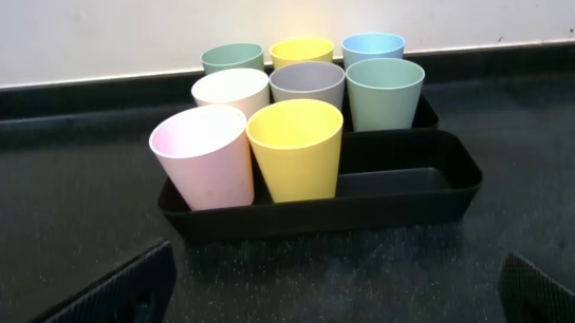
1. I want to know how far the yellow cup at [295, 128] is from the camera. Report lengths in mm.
303
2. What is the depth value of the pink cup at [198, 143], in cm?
29.9
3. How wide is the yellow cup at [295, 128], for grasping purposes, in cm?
6.3
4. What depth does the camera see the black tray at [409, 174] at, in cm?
33.6
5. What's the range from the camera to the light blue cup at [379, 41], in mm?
435
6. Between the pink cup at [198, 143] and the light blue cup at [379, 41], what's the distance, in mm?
265
